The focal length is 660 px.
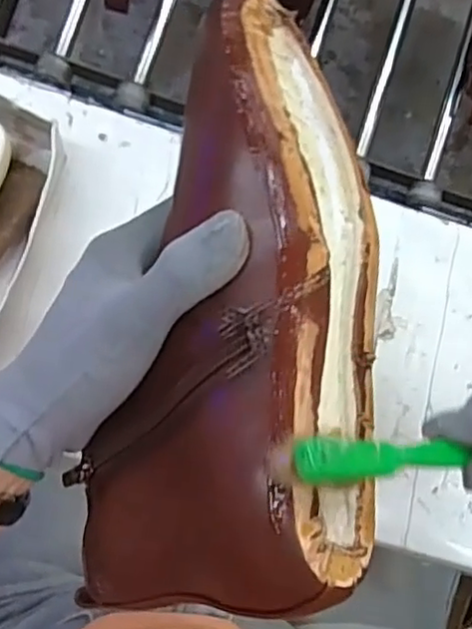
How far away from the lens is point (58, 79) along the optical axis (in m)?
0.511

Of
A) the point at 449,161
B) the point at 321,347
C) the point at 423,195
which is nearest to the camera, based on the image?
the point at 321,347

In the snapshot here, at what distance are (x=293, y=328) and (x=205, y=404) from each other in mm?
44

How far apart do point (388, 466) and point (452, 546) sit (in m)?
0.257

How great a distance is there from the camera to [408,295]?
472mm

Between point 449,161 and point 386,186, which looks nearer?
point 386,186

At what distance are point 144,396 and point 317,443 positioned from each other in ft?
0.292

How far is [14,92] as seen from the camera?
1.538 feet

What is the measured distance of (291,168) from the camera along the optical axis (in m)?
0.257

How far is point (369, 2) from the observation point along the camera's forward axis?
0.750m

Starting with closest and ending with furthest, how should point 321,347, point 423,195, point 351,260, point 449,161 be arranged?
1. point 321,347
2. point 351,260
3. point 423,195
4. point 449,161

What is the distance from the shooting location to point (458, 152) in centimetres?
72.6

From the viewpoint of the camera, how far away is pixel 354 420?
0.261m

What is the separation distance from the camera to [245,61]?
0.889ft

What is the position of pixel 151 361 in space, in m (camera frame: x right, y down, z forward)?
(-0.035, 0.021, 0.271)

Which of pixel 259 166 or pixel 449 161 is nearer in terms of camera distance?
pixel 259 166

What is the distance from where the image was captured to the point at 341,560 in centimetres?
22.6

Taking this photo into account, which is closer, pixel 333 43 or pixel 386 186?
pixel 386 186

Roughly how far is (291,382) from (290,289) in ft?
0.117

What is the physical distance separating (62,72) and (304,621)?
448mm

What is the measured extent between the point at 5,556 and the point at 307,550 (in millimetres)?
353

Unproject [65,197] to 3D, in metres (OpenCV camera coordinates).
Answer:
(-0.115, -0.075, 0.460)

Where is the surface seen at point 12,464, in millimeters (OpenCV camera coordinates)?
(-90, 61, 261)
